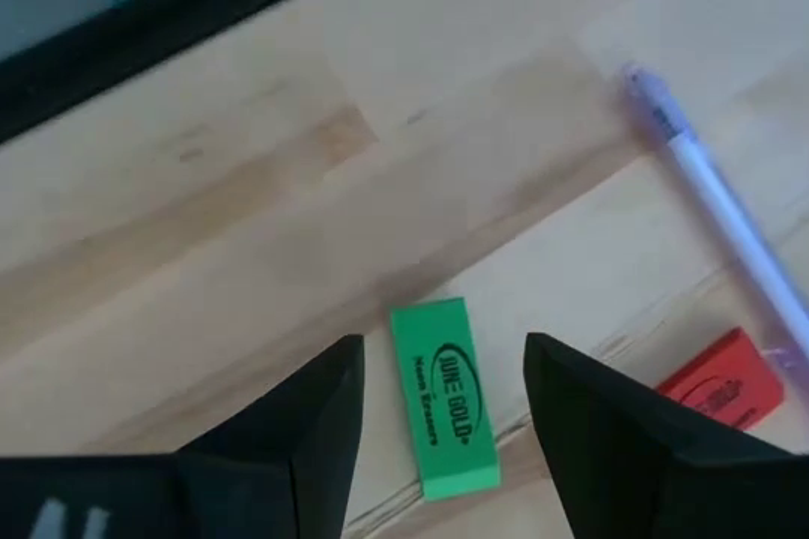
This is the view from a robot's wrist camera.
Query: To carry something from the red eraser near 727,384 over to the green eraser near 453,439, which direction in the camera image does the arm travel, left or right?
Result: left
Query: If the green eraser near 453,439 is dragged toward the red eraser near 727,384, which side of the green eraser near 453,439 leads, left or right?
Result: right
